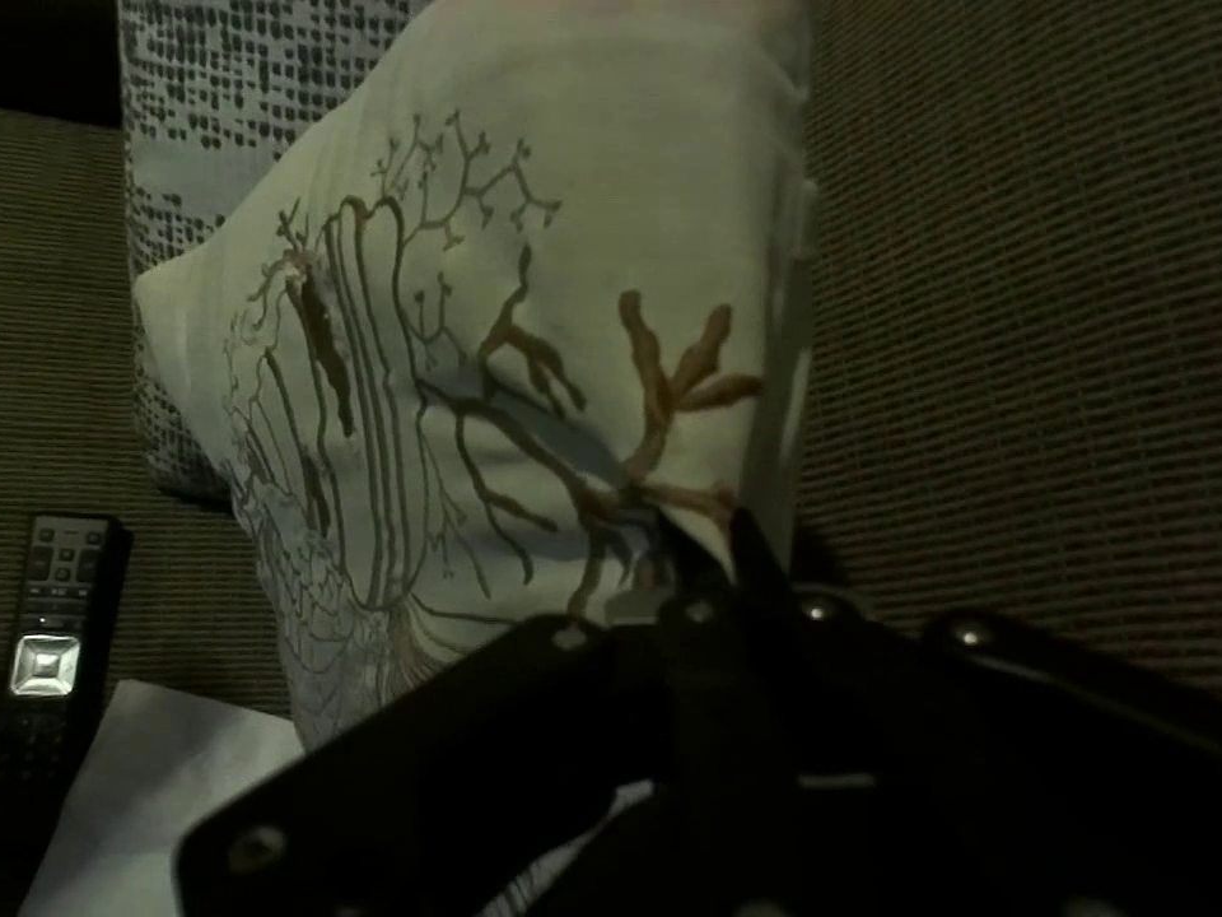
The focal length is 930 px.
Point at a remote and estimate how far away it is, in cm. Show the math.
Location: (47, 717)
Endpoints: (17, 862), (86, 515)
Size in the image = sqrt((86 - 17)^2 + (862 - 515)^2) = 354 px
Actual size ≈ 19.7 cm
Depth = focal length * actual size / size in the image = 930 * 19.7 / 354 = 51.8 cm
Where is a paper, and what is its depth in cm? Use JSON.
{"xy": [183, 749], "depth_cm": 55.1}
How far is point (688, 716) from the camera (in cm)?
9.8
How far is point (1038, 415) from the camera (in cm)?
32.8
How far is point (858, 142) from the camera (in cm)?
40.9
